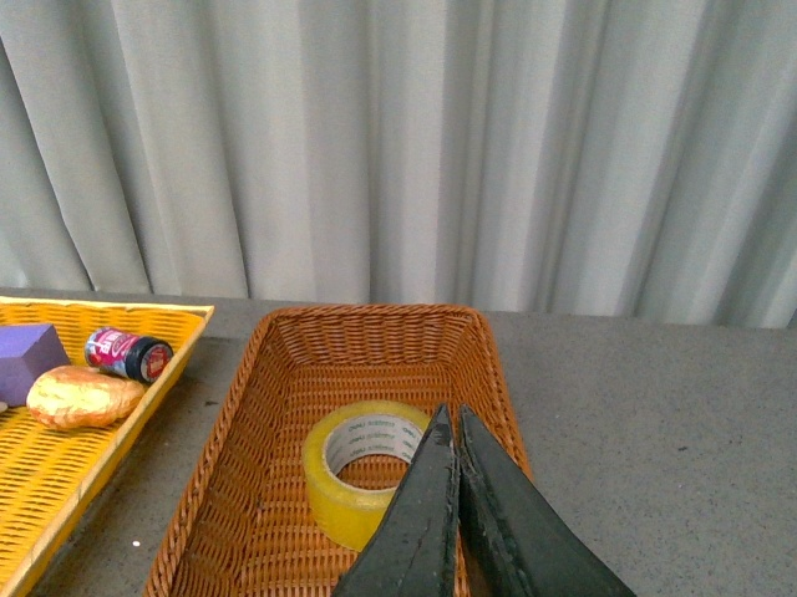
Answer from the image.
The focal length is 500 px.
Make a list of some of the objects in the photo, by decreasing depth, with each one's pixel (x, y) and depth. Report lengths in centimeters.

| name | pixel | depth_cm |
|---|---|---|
| dark soda can | [142, 358] | 48.6 |
| purple box | [28, 352] | 47.0 |
| bread roll | [64, 397] | 43.3 |
| yellow basket | [49, 478] | 41.5 |
| brown wicker basket | [243, 524] | 36.6 |
| yellow tape roll | [349, 515] | 33.1 |

